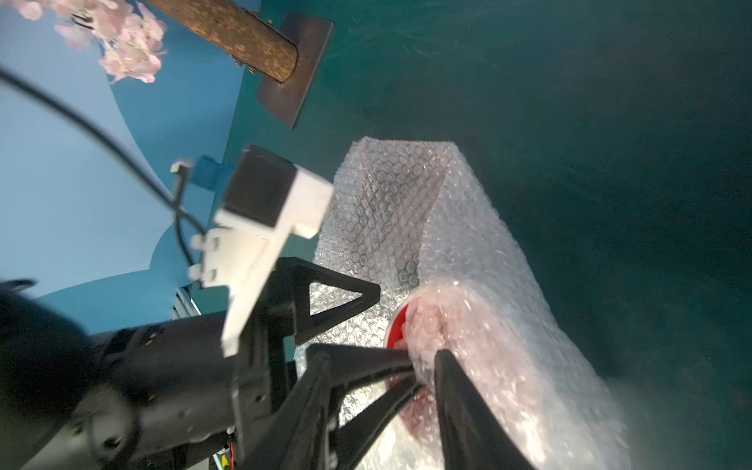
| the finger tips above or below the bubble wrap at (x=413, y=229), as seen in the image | Below. |
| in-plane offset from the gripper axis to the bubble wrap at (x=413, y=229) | Right: 3.5 cm; down: 2.1 cm. |
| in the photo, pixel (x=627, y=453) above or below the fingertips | Below. |
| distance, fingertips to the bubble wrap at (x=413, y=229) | 16.2 cm. |
